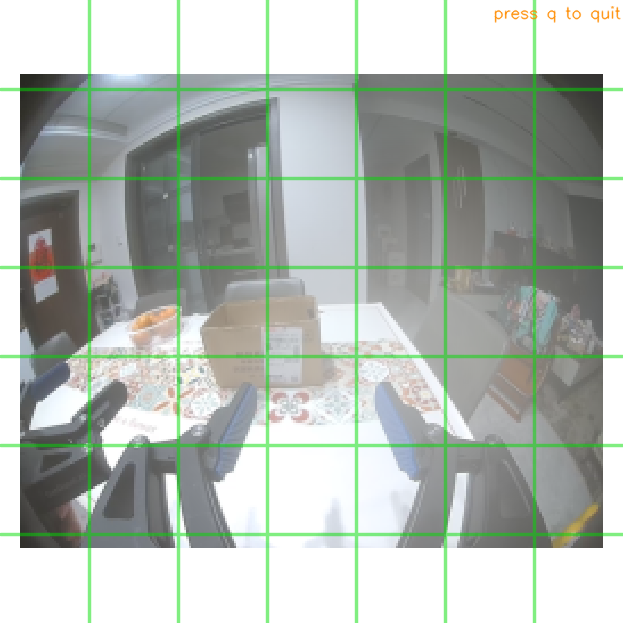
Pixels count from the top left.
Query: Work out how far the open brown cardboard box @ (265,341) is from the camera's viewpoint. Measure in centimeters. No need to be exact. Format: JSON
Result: {"answer_cm": 40}
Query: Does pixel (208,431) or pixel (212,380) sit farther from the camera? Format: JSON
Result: {"answer": "pixel (212,380)"}
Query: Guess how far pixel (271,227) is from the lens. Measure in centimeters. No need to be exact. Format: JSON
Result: {"answer_cm": 160}
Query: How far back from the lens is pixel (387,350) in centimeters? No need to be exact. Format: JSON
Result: {"answer_cm": 56}
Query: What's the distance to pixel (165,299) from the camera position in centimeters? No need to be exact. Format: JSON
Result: {"answer_cm": 93}
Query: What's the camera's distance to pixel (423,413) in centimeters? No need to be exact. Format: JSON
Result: {"answer_cm": 36}
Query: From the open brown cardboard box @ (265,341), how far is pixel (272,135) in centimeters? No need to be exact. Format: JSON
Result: {"answer_cm": 164}
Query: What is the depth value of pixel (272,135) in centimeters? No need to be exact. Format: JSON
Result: {"answer_cm": 119}
